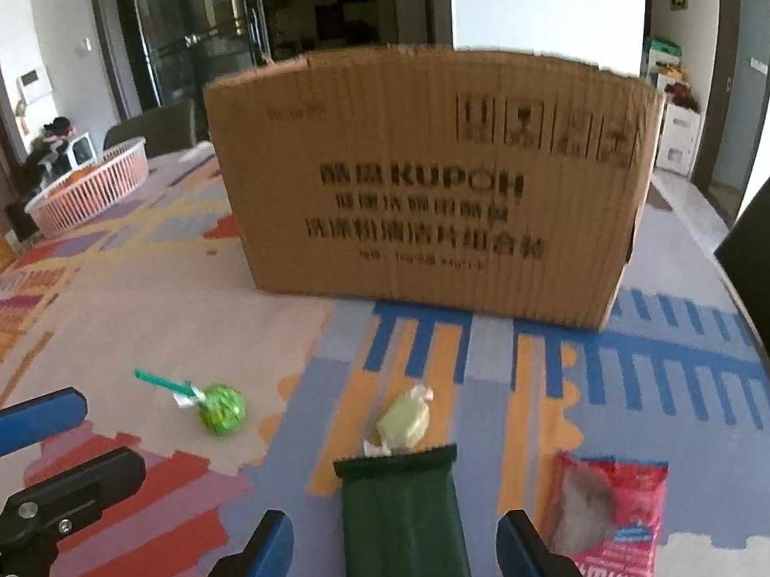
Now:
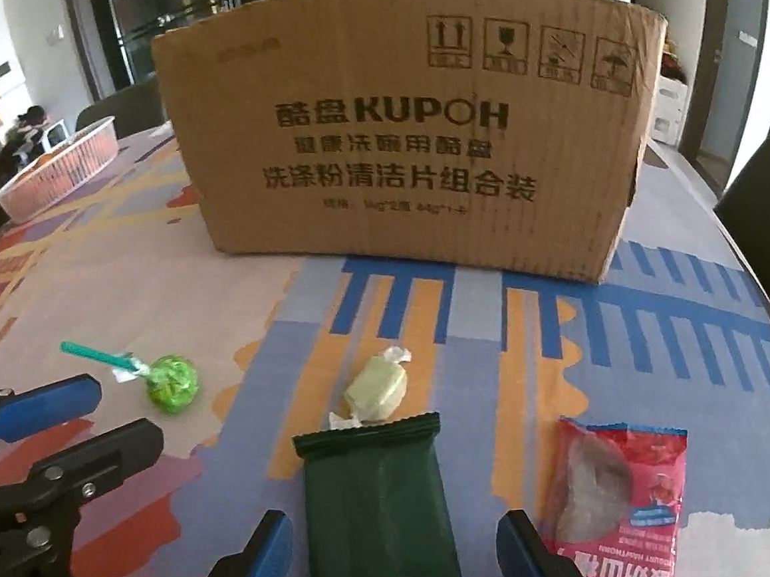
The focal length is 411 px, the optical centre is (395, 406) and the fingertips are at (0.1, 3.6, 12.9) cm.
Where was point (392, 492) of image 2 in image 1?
[416, 511]
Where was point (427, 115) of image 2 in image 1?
[454, 182]
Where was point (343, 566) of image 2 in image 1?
[374, 571]
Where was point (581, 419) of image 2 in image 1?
[576, 451]
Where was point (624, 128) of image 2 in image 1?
[624, 197]
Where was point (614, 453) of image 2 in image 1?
[603, 481]
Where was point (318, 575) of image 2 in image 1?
out of view
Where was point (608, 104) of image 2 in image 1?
[611, 176]
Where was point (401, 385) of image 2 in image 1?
[425, 419]
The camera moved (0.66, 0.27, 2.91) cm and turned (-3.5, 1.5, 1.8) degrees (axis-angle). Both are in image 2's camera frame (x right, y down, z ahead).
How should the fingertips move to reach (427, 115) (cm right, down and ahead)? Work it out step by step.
In image 1: (454, 182)
Lens distortion: too large to triangulate
Depth: about 13.9 cm
Right of the camera: about 1.4 cm
Down from the camera: about -12.1 cm
From the fingertips = (right, down, depth) - fingertips = (1.4, -12.1, 13.9) - (0.1, 3.6, 12.9) = (1.3, -15.7, 1.0) cm
Would the fingertips close on that exact spot? no
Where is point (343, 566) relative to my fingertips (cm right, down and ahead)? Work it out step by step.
In image 1: (374, 571)
Lens distortion: too large to triangulate
Depth: about 12.1 cm
Right of the camera: about -1.6 cm
Down from the camera: about 5.0 cm
From the fingertips = (right, down, depth) - fingertips = (-1.6, 5.0, 12.1) - (0.1, 3.6, 12.9) = (-1.7, 1.4, -0.8) cm
Would the fingertips close on that exact spot? maybe
